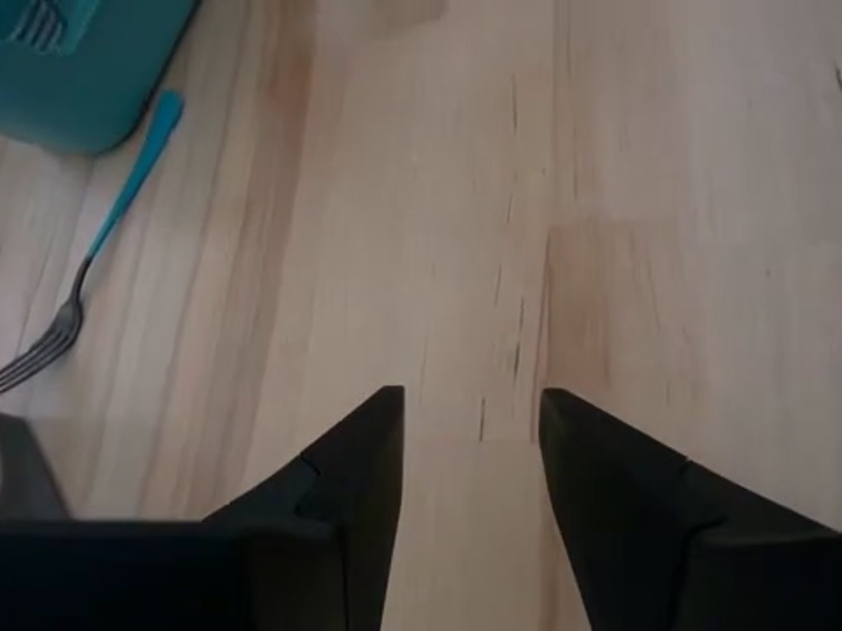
Prompt: Tell the distance of the fingers tips to the blue-handled fork.
Response: Distance is 257 mm.

